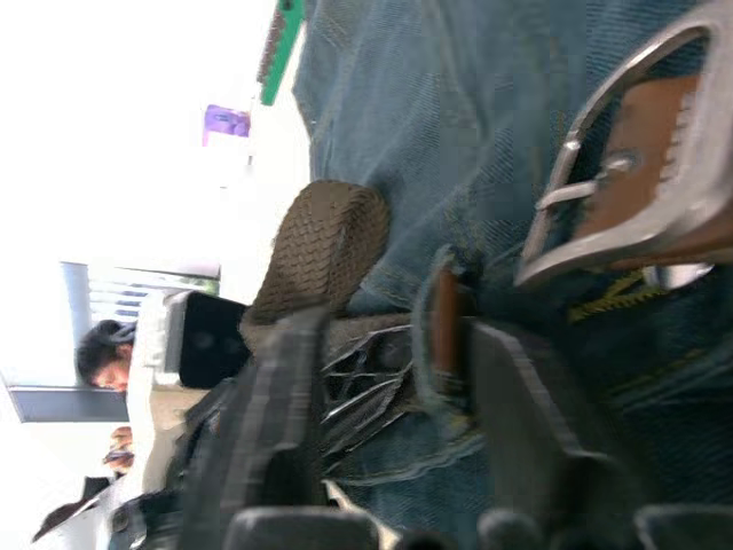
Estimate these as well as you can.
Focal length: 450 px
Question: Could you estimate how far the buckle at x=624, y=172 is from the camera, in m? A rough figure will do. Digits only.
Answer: 0.07

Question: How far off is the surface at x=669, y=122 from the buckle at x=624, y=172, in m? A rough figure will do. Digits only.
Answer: 0.01

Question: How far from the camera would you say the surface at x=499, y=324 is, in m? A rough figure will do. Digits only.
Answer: 0.09

